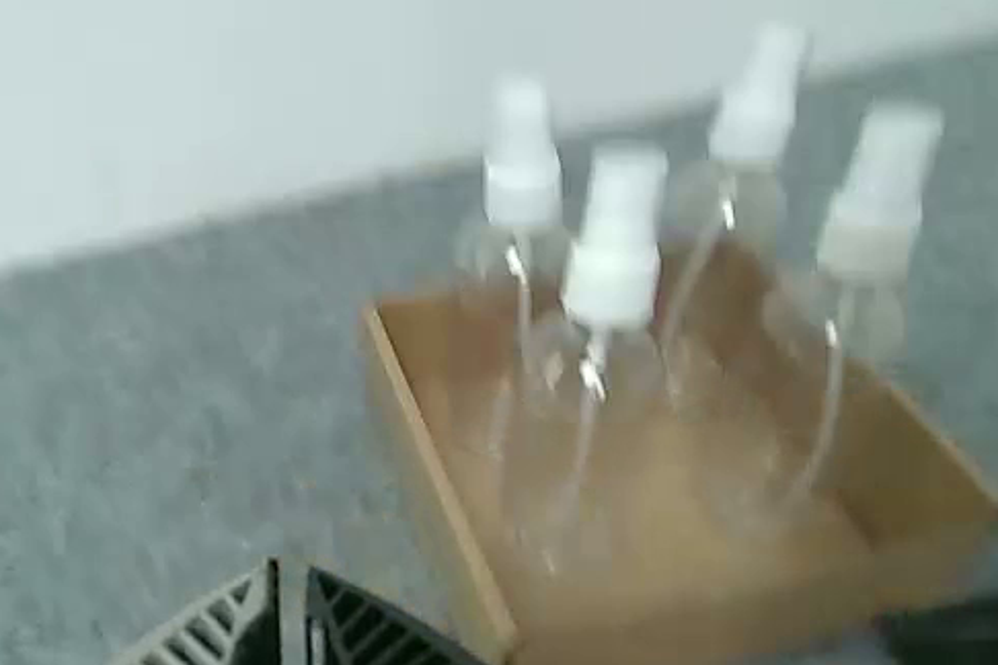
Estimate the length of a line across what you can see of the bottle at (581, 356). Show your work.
Physical size: about 3.8 cm
Edges: (524, 346), (661, 372)
Apparent size = sqrt((661 - 524)^2 + (372 - 346)^2) = 139 px
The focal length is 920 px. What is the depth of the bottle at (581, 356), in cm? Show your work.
Distance = focal length * physical size / apparent size = 920 * 3.8 / 139 = 25.2 cm
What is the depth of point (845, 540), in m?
0.316
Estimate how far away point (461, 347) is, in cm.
37.1
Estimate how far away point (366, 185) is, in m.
0.503
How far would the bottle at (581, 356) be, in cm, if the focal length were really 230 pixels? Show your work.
Distance = focal length * physical size / apparent size = 230 * 3.8 / 139 = 6.3 cm
